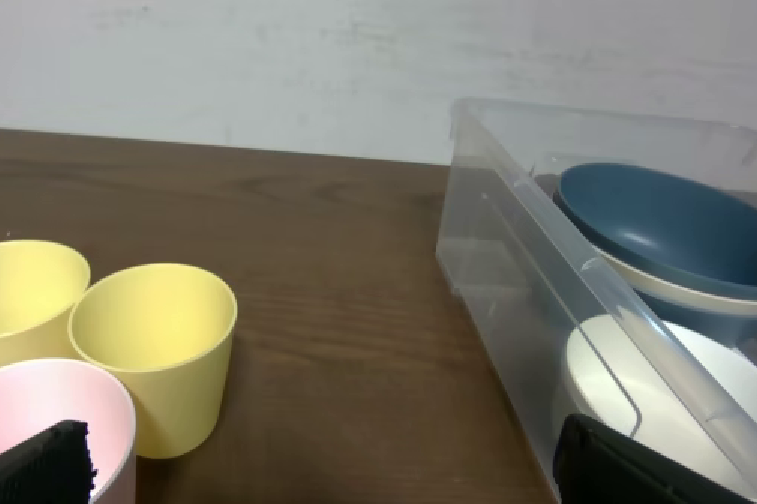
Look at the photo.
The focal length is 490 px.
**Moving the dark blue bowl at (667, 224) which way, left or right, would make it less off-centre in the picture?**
Left

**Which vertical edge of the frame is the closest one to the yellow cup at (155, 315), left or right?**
Left

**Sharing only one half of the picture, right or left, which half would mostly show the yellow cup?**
Left

